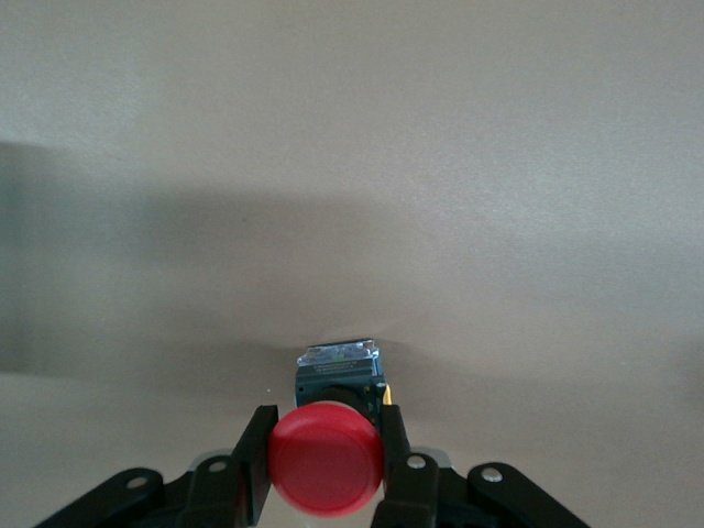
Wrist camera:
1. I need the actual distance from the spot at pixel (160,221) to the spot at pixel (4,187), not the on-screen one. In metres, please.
0.073
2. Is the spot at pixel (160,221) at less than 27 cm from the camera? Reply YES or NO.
YES
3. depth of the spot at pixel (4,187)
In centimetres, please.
19.7
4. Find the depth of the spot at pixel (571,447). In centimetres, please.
22.4
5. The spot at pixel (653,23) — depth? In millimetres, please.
185
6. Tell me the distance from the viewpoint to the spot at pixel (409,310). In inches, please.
8.2
